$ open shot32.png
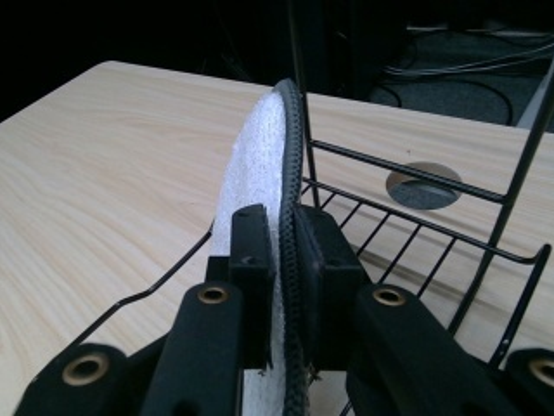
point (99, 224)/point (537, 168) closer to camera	point (537, 168)
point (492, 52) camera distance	142.4cm
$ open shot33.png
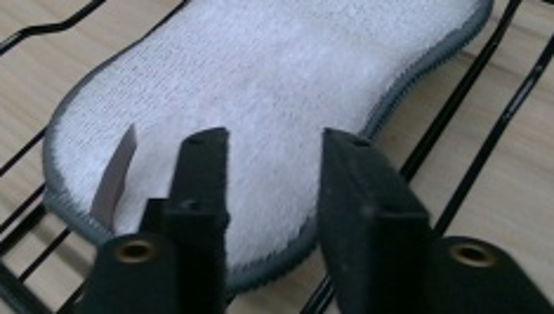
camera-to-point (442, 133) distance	20.4cm
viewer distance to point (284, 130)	14.9cm
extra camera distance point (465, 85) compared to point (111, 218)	7.5cm
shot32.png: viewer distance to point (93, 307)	24.6cm
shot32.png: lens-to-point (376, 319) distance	6.4cm
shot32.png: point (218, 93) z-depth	42.2cm
